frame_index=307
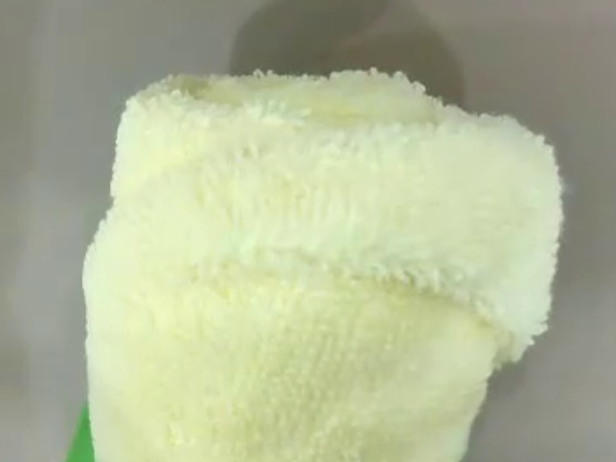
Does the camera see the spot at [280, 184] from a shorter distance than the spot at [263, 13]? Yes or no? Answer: Yes.
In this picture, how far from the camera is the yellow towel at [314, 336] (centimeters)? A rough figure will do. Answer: 8 centimeters.
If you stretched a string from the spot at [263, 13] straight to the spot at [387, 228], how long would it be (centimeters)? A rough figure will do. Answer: 8 centimeters.
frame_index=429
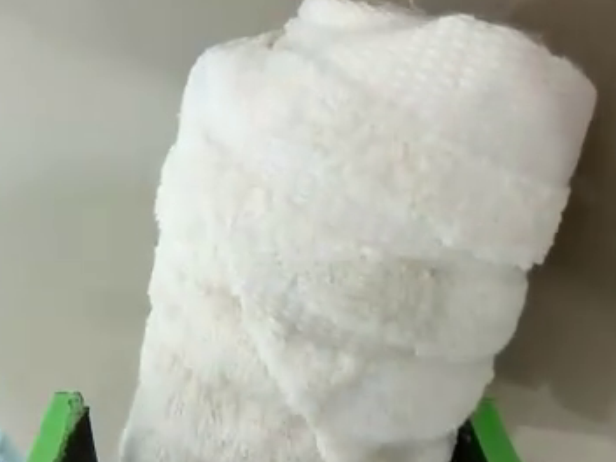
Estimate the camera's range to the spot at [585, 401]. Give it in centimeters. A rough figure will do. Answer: 14 centimeters.
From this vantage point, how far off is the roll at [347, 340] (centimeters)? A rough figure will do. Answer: 10 centimeters.
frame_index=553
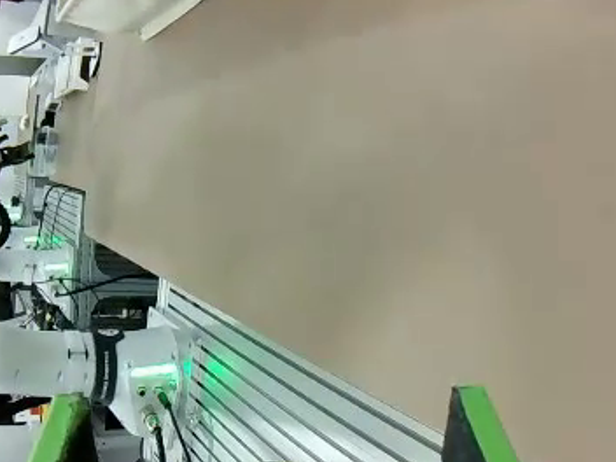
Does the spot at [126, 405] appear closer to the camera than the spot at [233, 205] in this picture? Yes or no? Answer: No.
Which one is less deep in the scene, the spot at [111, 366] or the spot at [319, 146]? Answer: The spot at [319, 146].
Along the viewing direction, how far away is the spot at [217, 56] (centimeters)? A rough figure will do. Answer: 65 centimeters.
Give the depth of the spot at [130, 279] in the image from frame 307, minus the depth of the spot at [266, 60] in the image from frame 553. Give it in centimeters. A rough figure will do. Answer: -47 centimeters.
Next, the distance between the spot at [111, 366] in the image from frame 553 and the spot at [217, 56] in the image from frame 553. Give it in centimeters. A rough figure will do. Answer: 58 centimeters.
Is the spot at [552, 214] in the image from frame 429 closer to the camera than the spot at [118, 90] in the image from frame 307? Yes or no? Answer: Yes.
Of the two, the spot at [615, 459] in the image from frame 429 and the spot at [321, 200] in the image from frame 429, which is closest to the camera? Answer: The spot at [321, 200] in the image from frame 429.
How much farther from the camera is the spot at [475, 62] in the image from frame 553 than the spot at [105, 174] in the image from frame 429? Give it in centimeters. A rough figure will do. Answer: 11 centimeters.
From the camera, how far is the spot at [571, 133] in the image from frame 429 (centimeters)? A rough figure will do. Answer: 10 centimeters.
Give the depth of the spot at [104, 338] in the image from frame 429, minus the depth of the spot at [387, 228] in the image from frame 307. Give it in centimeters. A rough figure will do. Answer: 17 centimeters.
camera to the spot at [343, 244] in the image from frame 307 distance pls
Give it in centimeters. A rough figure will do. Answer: 8 centimeters.
